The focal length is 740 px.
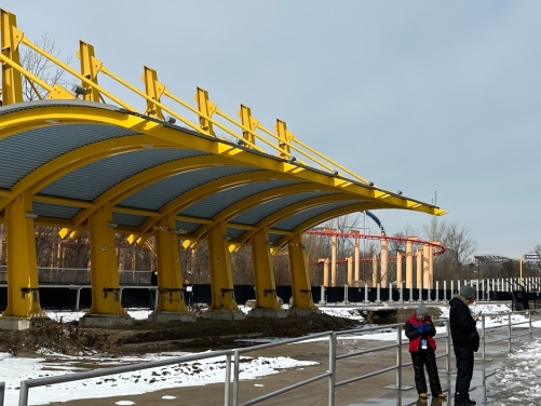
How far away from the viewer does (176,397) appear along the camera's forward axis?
10703mm

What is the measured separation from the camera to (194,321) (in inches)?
994

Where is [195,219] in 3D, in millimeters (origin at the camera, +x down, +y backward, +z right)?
(614, -27396, -2710)

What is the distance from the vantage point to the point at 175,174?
21.9 metres

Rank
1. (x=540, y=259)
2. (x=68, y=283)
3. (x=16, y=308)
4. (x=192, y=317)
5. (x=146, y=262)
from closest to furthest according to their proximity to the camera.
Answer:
(x=16, y=308), (x=192, y=317), (x=68, y=283), (x=146, y=262), (x=540, y=259)

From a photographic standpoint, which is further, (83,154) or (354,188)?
(354,188)

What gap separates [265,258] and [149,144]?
13655mm

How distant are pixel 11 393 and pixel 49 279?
83.6 ft

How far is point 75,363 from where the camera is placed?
1558 cm

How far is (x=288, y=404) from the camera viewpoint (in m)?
10.5

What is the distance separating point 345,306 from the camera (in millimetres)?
47843

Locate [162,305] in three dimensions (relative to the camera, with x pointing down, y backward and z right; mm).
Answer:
(3559, -26153, -3736)

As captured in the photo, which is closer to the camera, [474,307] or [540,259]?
[474,307]

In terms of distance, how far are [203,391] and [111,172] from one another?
35.7 feet

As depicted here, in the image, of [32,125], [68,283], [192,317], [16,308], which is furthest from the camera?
[68,283]

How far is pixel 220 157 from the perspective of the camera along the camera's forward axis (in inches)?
742

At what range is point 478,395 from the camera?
11.1 meters

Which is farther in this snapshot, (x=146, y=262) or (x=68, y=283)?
(x=146, y=262)

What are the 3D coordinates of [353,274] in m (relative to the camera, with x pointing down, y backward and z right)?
(7.30, -74.65, 8.49)

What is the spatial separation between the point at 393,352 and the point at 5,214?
11.0m

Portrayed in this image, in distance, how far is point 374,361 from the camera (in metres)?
17.0

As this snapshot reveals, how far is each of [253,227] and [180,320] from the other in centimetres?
615

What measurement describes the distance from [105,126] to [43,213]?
22.4 ft
